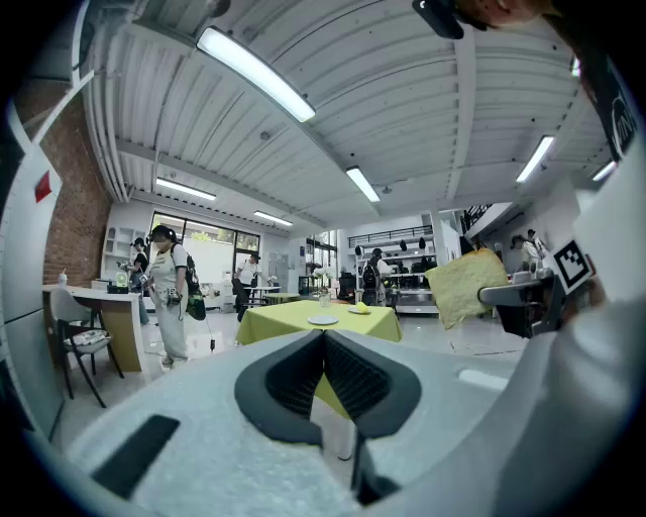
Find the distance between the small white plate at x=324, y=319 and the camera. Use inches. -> It's roughly 28.7 in from the lens.
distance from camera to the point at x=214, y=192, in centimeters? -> About 293.3 cm.
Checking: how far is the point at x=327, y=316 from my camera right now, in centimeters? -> Roughly 78.1 cm from the viewpoint.
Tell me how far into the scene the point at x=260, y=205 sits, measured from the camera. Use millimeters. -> Close to 3732 mm.
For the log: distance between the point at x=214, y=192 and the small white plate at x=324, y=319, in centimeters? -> About 376.2 cm, straight-line.
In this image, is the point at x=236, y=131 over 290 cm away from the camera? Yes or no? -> No.
